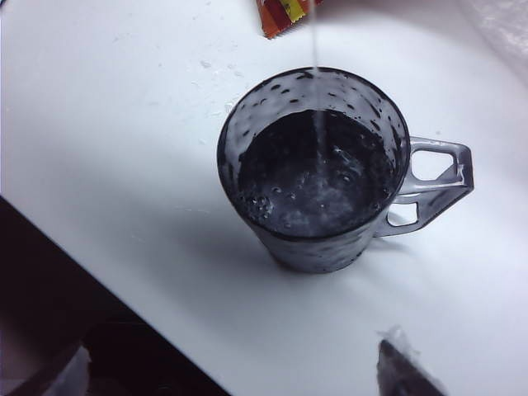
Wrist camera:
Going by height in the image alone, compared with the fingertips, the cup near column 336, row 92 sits higher.
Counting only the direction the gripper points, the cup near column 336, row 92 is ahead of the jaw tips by 11.0 centimetres.
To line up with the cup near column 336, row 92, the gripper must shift right.
